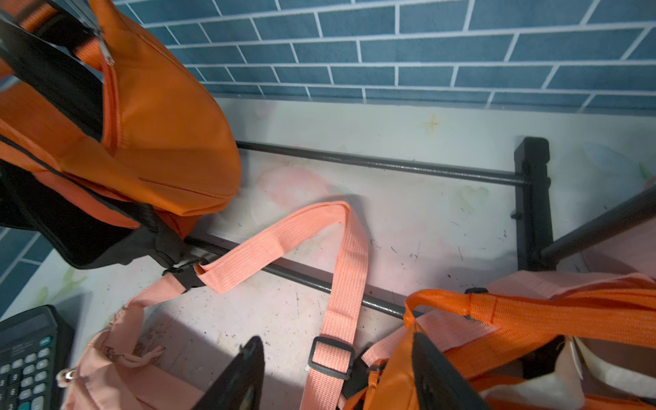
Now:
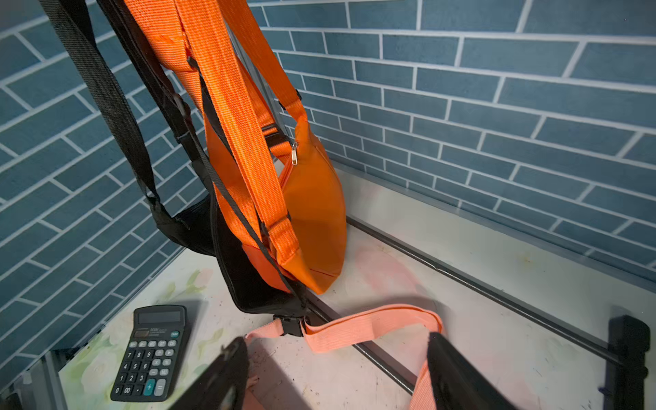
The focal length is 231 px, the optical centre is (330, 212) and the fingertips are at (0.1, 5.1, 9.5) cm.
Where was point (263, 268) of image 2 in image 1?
[75, 197]
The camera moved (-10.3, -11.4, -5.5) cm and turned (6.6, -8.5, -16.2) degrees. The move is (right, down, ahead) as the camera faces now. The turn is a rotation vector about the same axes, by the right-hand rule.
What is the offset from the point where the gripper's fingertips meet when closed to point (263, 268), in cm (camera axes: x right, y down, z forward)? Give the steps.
Same point in image 1: (75, 197)
Lens distortion: small
With the camera's turn undone = (75, 197) rotated by (-6.6, 8.5, 16.2) degrees = (152, 167)
Shift in x = 152 - 263 = -111 px
Pixels from centre = 152 - 330 = -178 px
Depth = (focal length × move right - pixels from centre × move ahead) / shift = (231 × (-10.3) - (-178) × (-5.5)) / (-111) = (-2379.3 - 979) / (-111) = -3358.3 / (-111) = 30.3 cm
Right of the camera ≈ -8.9 cm
Down from the camera ≈ 6.9 cm
Offset = (right, down, depth) - fingertips = (-8.9, 6.9, 30.3) - (0.1, 5.1, 9.5) = (-9.0, 1.8, 20.8) cm
Between the fingers? no
